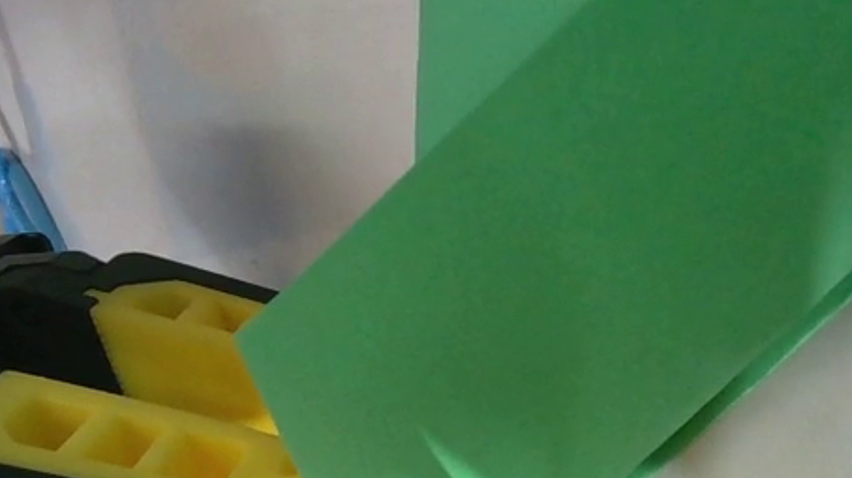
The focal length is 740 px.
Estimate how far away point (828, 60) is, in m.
0.061
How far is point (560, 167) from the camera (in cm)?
7.7
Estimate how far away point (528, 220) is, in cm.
8.0
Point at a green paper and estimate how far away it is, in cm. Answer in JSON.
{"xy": [821, 57], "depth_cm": 6.1}
